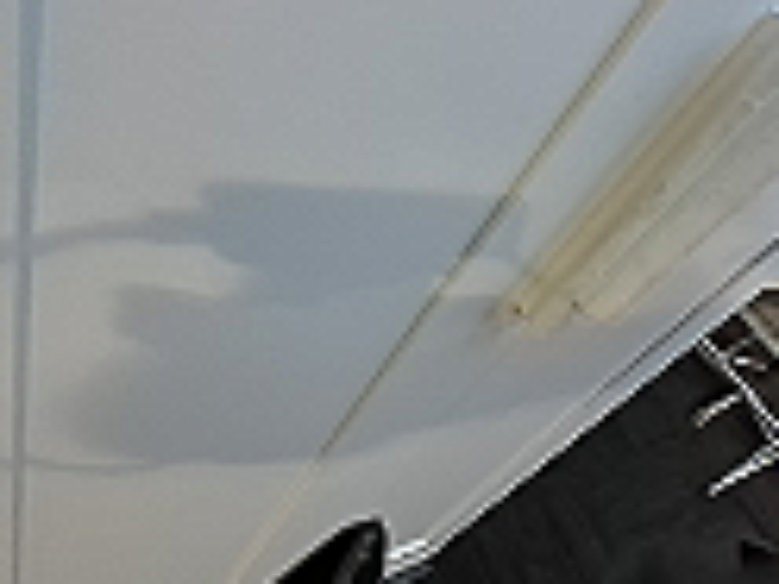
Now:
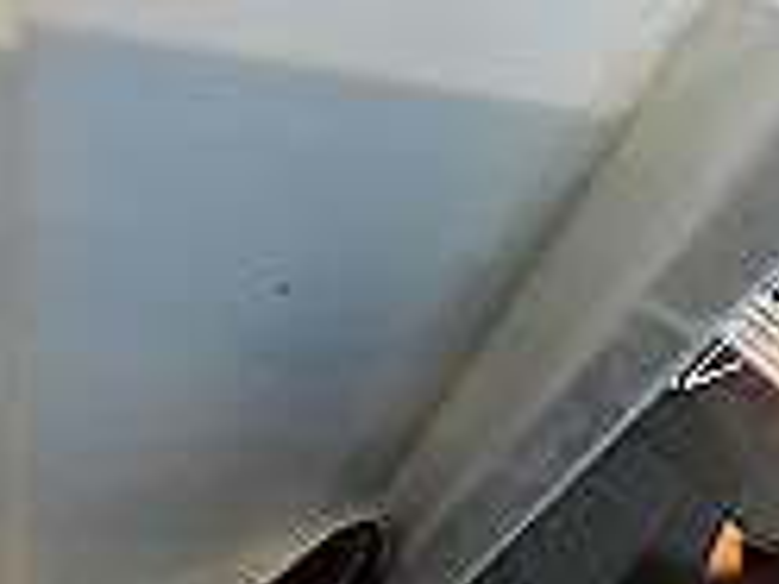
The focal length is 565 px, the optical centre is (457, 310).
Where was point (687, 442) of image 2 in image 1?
out of view
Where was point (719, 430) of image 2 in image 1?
out of view
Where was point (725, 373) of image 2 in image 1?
out of view
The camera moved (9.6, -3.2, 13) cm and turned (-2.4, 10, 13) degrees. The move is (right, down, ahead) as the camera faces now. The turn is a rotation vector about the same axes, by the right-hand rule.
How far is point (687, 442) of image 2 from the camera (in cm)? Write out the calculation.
Same point in image 1: out of view, so can't triangulate
Depth ≈ 188.3 cm
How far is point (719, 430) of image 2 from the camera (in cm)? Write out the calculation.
Same point in image 1: out of view, so can't triangulate
Depth ≈ 202.6 cm
